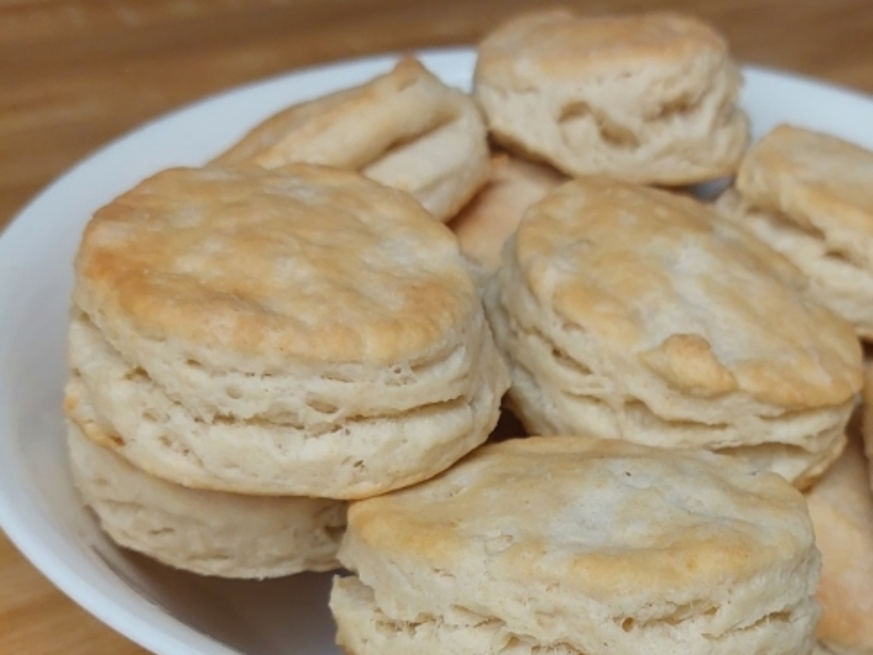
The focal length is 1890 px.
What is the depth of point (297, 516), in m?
0.293
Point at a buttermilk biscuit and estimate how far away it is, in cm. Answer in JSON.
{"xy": [582, 584], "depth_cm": 25.6}
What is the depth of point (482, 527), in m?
0.269
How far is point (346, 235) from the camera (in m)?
0.296
